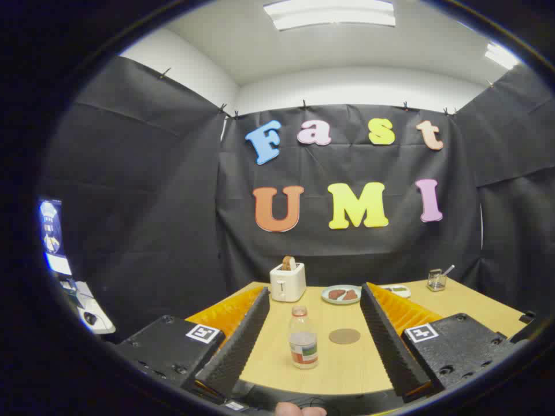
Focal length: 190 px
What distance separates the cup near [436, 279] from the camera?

It's 571 mm away.

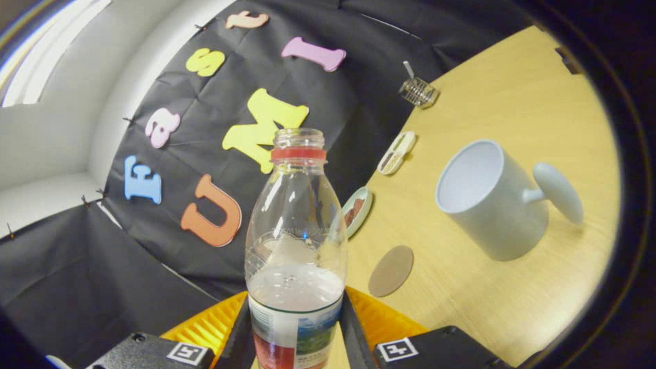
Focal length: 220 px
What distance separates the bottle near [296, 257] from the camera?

It's 94 mm away.

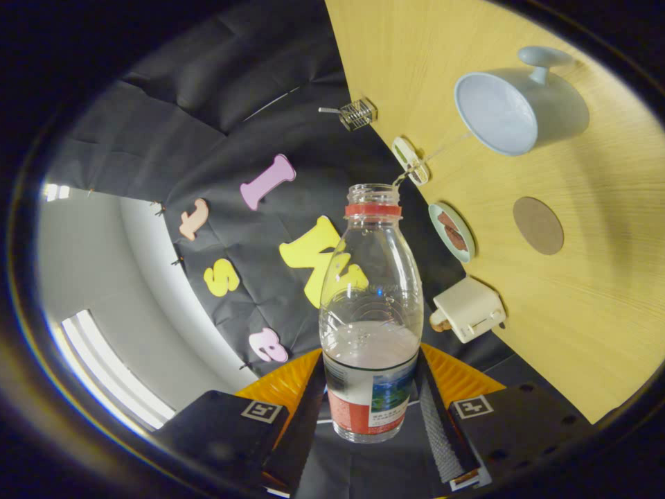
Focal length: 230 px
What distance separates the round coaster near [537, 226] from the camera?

It's 216 mm away.

